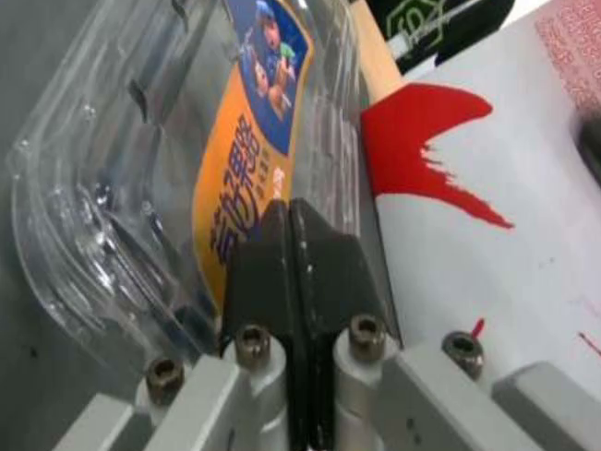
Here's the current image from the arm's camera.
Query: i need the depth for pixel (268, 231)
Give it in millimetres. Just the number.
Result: 130
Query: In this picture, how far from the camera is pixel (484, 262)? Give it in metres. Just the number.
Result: 0.286
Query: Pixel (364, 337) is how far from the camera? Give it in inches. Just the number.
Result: 3.8
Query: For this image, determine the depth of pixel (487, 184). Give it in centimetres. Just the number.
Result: 30.1
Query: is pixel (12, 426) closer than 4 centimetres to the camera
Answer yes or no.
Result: No
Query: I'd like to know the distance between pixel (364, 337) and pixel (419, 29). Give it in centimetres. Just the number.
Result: 178.6
